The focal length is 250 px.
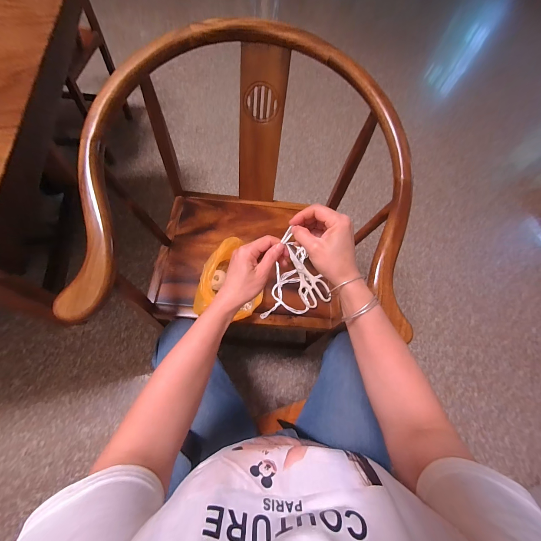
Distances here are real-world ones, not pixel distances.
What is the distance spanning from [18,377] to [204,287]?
3.253ft

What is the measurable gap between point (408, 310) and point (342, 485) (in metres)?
1.115

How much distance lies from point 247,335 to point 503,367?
1.110 metres

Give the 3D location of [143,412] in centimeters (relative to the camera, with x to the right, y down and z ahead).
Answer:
(-14.2, 15.9, 27.9)

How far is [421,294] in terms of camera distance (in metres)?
1.214

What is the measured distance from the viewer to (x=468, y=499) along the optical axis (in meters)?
0.210

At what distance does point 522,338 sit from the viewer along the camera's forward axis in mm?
1124

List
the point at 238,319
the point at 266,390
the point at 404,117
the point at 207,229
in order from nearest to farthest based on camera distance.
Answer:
the point at 238,319 → the point at 207,229 → the point at 266,390 → the point at 404,117

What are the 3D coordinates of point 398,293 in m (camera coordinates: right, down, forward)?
(0.630, 0.112, 1.225)

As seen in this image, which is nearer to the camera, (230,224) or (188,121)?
(230,224)

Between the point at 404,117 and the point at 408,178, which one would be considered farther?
the point at 404,117

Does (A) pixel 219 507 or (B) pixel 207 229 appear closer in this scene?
(A) pixel 219 507

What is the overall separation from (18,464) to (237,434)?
93.2cm

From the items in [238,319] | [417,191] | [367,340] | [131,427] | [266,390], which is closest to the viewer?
[131,427]

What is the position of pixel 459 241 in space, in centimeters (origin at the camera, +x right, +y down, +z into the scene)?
(103.7, -15.9, 137.2)

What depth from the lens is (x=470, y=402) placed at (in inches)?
39.50

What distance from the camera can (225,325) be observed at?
350 millimetres

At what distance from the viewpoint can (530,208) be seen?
1501 mm

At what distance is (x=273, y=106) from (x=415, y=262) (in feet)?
3.504

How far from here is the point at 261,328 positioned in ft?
3.476

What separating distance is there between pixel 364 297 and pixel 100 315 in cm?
111.4

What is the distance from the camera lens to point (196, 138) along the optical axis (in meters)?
1.610

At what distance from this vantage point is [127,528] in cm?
19.8
